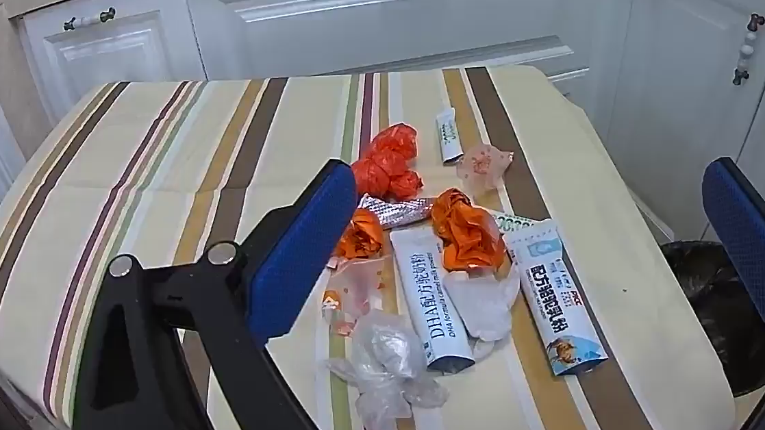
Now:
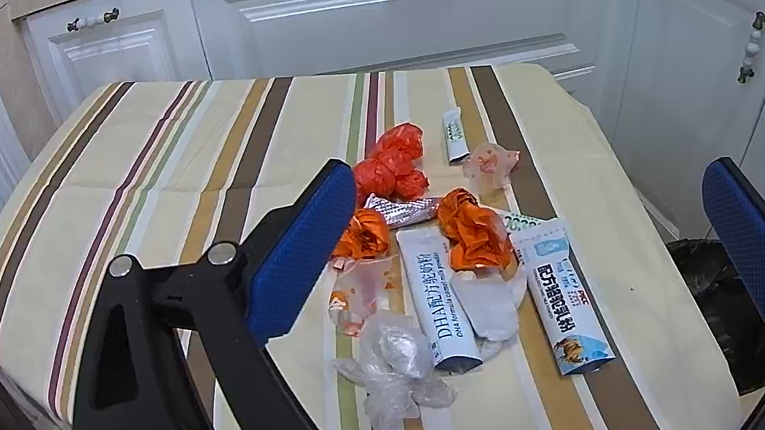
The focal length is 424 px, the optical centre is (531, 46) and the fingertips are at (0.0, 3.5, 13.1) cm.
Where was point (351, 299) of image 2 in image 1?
[344, 298]
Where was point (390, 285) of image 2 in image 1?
[383, 284]
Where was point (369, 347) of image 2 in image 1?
[361, 347]
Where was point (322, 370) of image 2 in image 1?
[314, 369]
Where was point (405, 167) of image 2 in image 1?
[399, 167]
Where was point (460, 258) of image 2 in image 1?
[453, 258]
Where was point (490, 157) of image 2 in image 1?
[483, 158]
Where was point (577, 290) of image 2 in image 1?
[570, 291]
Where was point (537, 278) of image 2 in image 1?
[530, 278]
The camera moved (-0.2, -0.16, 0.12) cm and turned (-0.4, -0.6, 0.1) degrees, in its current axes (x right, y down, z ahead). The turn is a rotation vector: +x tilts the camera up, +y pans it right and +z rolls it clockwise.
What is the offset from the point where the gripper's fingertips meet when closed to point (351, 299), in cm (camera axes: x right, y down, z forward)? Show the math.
Match in image 1: (344, 298)
Lens distortion: too large to triangulate
Depth ~ 25.3 cm
Right of the camera ~ -13.4 cm
Down from the camera ~ 18.8 cm
From the fingertips = (right, down, depth) - fingertips = (-13.4, 18.8, 25.3) - (0.0, 3.5, 13.1) = (-13.4, 15.3, 12.2) cm
Between the fingers? no
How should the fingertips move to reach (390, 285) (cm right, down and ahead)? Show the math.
Match in image 1: (383, 284)
Lens distortion: too large to triangulate
Depth ~ 27.1 cm
Right of the camera ~ -10.6 cm
Down from the camera ~ 18.1 cm
From the fingertips = (right, down, depth) - fingertips = (-10.6, 18.1, 27.1) - (0.0, 3.5, 13.1) = (-10.6, 14.6, 14.0) cm
Between the fingers? no
